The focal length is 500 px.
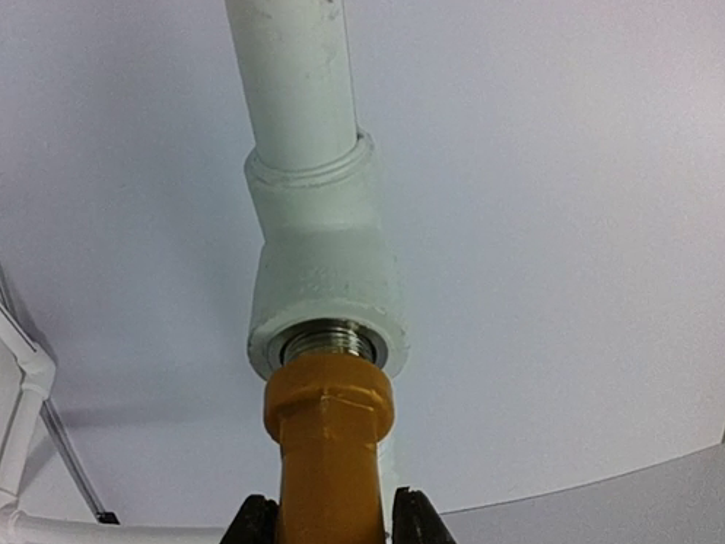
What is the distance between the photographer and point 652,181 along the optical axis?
49.2cm

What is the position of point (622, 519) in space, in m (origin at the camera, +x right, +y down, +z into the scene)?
(0.351, 0.331, 0.559)

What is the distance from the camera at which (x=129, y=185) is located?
0.463 m

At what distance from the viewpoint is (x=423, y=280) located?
51.5 cm

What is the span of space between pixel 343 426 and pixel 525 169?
440mm

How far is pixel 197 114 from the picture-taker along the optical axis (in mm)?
444

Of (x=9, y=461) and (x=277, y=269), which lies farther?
(x=9, y=461)

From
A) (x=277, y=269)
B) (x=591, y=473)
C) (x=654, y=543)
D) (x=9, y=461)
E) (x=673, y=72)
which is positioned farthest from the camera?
(x=591, y=473)

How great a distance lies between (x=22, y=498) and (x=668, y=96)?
2.736 feet

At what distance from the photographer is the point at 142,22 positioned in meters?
0.409

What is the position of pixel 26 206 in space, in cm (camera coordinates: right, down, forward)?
(-36.3, -7.1, 45.9)

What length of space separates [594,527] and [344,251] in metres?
0.633

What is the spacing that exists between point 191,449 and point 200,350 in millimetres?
148

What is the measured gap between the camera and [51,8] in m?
0.391

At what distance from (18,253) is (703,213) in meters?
0.800

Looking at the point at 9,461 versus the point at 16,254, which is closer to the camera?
the point at 9,461

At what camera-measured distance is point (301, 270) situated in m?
0.122

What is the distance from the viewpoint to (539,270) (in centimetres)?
51.8

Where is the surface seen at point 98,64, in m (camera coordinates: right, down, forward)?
(-0.257, -0.204, 0.418)

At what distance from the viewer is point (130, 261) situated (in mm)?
490

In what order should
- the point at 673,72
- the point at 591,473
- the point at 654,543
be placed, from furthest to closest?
the point at 591,473, the point at 654,543, the point at 673,72

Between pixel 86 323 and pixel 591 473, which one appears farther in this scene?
pixel 591 473

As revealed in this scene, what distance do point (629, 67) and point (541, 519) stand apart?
0.563 meters
